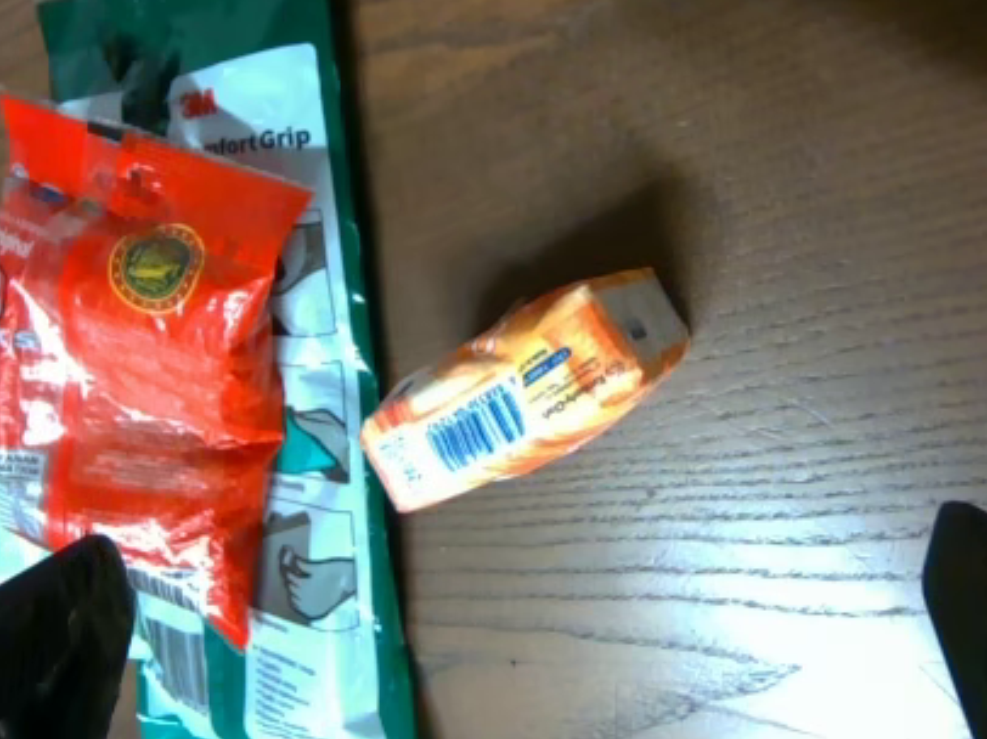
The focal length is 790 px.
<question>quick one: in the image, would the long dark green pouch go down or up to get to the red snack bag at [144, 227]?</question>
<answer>down</answer>
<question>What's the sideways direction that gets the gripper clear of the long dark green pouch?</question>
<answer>right</answer>
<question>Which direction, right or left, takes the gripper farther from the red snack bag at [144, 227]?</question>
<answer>right</answer>
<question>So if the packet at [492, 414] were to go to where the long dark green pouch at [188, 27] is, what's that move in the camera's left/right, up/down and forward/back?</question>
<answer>left: 10.0 centimeters, up: 11.4 centimeters, forward: 7.6 centimeters</answer>
